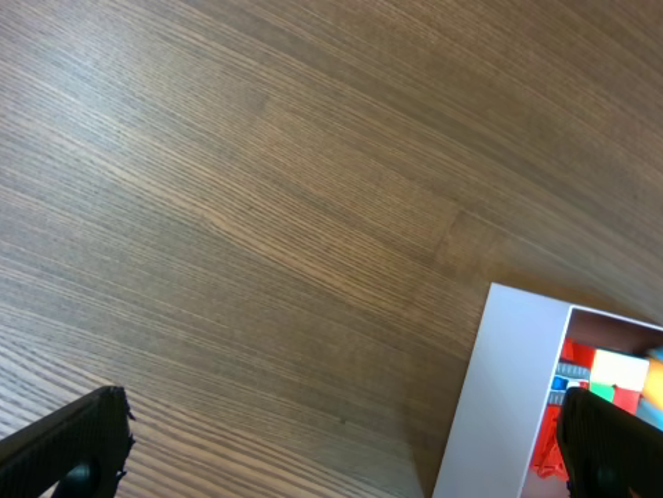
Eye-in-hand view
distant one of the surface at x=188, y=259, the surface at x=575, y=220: the surface at x=575, y=220
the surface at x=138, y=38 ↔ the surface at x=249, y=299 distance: 0.186m
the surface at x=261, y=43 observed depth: 0.307m
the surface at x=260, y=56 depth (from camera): 0.308m
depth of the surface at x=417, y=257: 0.338m
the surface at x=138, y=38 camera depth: 0.293m
